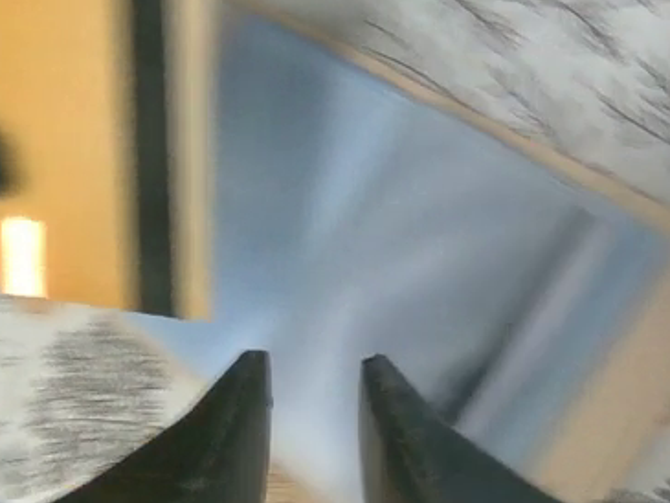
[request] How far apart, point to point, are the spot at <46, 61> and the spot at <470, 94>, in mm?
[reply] 107 mm
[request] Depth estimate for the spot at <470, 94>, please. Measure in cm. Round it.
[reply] 21 cm
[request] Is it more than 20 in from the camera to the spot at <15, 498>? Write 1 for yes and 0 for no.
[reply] 0
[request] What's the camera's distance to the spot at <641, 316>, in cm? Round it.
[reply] 19 cm
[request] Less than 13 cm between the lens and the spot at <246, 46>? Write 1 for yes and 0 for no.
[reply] 0
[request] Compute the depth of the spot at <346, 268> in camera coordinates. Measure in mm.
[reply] 217 mm
